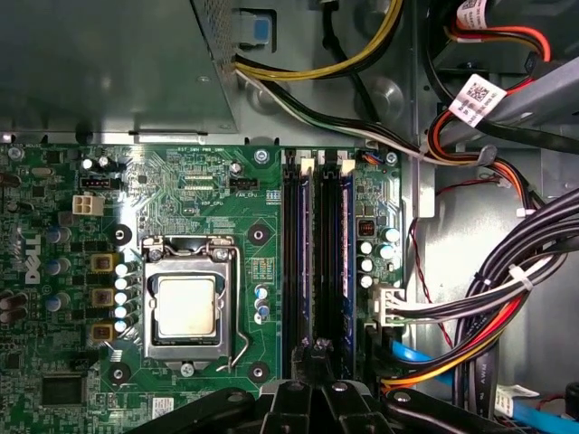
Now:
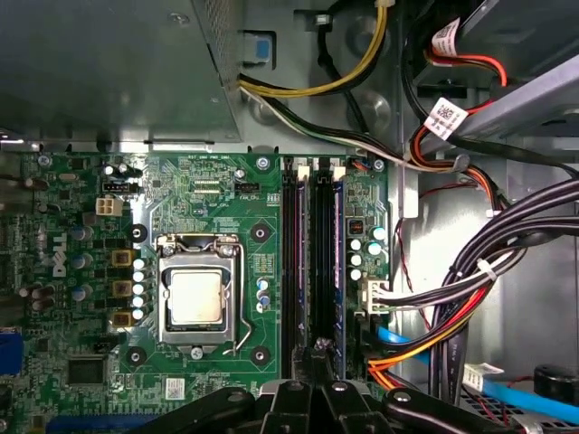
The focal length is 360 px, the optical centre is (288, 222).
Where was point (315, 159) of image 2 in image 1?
[320, 152]
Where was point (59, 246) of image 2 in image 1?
[32, 249]
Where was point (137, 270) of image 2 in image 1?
[119, 277]
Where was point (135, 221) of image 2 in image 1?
[118, 222]
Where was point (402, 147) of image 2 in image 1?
[416, 139]
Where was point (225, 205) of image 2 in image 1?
[219, 203]
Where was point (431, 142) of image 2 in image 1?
[451, 132]
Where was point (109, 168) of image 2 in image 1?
[88, 161]
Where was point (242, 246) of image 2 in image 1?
[239, 249]
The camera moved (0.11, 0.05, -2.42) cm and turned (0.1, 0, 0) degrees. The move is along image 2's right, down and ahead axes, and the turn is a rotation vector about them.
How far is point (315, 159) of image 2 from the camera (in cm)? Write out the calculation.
Same point in image 1: (320, 152)
Lens distortion: small
Without the rotation = (320, 152) rotated by (-0.1, 0, 0) degrees = (320, 153)
Shift in y = 153 - 159 = -6 px, too small to triangulate
Estimated depth ~ 22.4 cm
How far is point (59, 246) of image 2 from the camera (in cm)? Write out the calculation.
Same point in image 1: (32, 249)
Lens distortion: small
Without the rotation = (32, 249) rotated by (-0.1, 0, 0) degrees = (32, 250)
Shift in x = 32 - 59 = -27 px
Pixels from centre = 32 - 288 = -256 px
Depth = (focal length * move right - pixels from centre * move ahead) / shift = (360 * 0.11 - (-256) * (-2.42)) / (-27) = (39.6 - 619.52) / (-27) = -579.92 / (-27) = 21.5 cm
